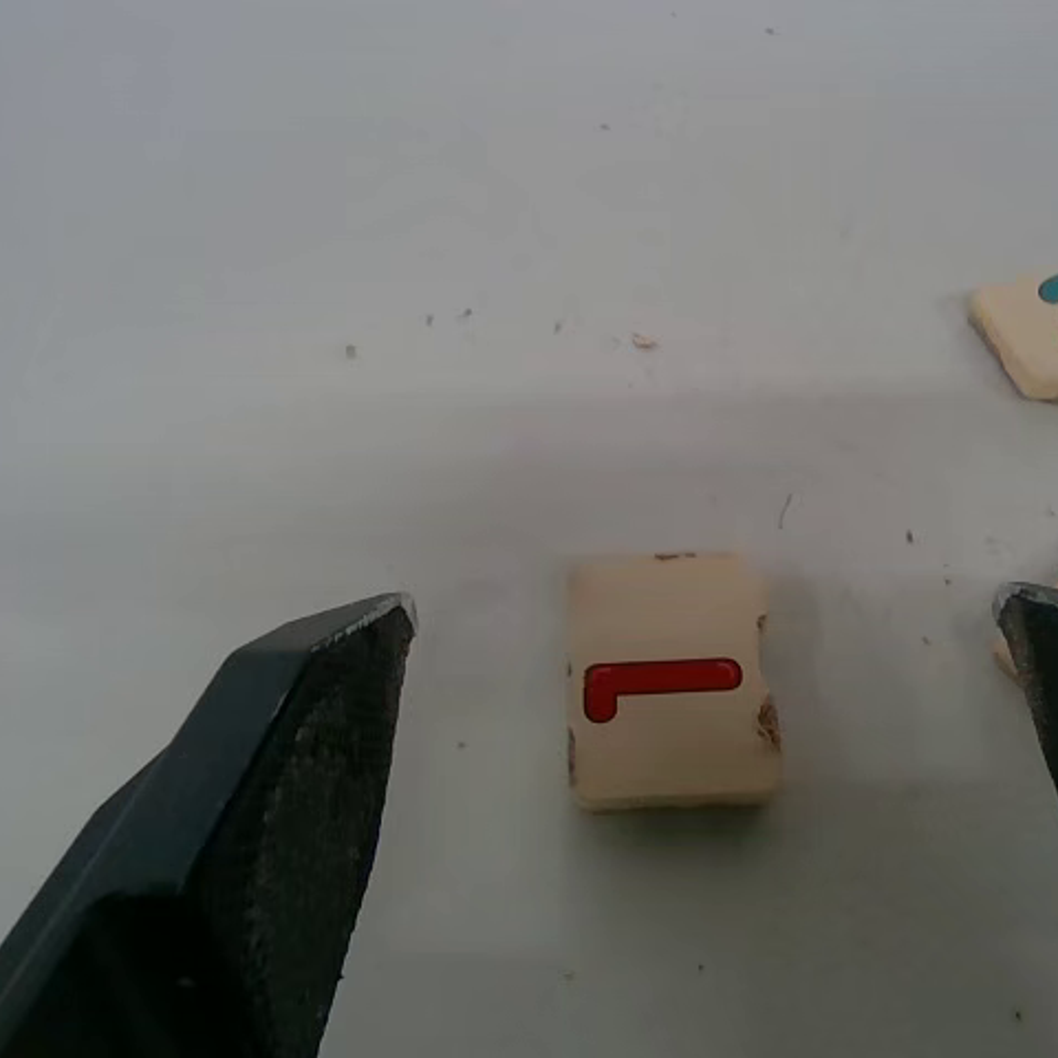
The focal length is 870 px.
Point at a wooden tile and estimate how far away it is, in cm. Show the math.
Location: (675, 726)
Opposite edges: (568, 684), (762, 677)
Size in pixels = sqrt((762 - 568)^2 + (684 - 677)^2) = 194 px
Actual size: about 2.5 cm
Depth = focal length * actual size / size in pixels = 870 * 2.5 / 194 = 11.2 cm
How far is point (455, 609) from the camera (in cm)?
12.6
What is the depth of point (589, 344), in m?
0.16
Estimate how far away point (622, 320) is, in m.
0.16
